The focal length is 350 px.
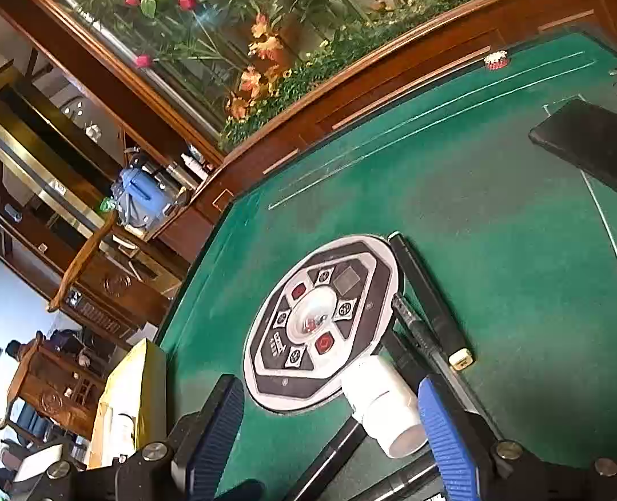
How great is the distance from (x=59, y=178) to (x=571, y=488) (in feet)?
8.43

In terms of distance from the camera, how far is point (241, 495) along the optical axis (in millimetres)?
193

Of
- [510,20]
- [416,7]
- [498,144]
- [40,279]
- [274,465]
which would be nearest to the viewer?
[274,465]

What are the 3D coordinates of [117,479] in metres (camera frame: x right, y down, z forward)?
(-0.046, 0.051, 0.060)

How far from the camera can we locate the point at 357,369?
20.5 cm

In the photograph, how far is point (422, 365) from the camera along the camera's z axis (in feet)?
0.66

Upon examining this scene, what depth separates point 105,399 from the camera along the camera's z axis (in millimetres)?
511

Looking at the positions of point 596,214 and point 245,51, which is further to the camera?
point 245,51

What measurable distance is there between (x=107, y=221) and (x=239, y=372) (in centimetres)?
111.9

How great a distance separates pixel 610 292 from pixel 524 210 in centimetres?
10.2

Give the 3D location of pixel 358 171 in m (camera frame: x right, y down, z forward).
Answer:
(0.067, -0.109, 0.472)

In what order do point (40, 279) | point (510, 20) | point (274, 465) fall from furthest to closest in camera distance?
point (40, 279), point (510, 20), point (274, 465)

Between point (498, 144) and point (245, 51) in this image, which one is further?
point (245, 51)

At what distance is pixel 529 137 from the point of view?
0.913ft

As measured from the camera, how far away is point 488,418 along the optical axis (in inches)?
6.19

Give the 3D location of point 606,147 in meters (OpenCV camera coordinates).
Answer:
(0.229, -0.089, 0.193)

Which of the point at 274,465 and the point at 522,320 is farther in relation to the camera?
the point at 274,465

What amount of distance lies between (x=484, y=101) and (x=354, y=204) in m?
0.21

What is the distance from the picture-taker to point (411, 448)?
16.5 cm

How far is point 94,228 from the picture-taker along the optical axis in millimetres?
2161

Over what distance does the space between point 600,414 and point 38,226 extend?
439.6 cm

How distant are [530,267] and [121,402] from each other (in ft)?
1.94

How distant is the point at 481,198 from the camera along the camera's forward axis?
27.5 centimetres
